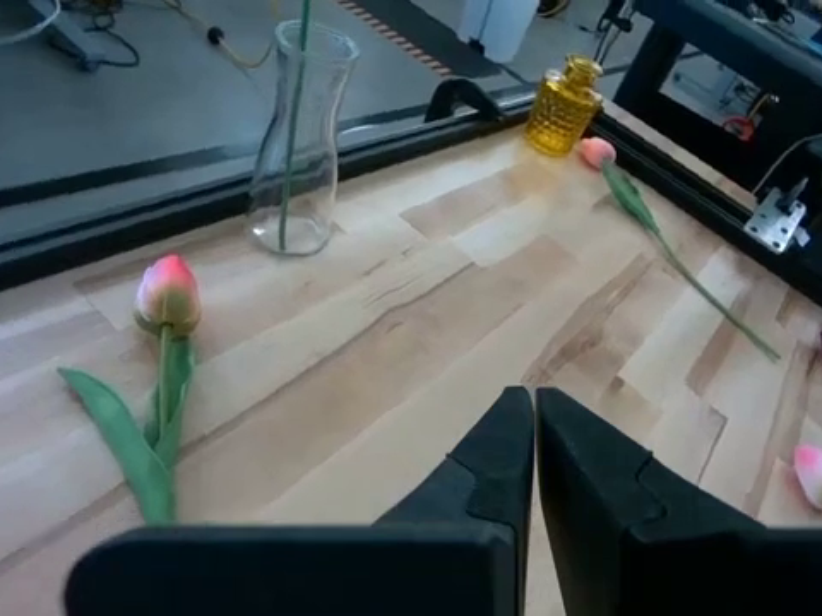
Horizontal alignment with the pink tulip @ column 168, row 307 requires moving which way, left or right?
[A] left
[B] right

[A] left

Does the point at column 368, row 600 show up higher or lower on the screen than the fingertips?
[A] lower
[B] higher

[A] lower

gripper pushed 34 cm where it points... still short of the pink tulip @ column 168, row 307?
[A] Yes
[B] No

[B] No

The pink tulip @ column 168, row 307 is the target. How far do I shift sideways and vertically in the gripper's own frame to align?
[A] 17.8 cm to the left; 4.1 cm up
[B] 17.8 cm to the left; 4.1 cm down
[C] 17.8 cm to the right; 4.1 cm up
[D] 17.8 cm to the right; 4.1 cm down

[B] 17.8 cm to the left; 4.1 cm down

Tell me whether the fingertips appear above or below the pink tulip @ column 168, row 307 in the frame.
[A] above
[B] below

[B] below

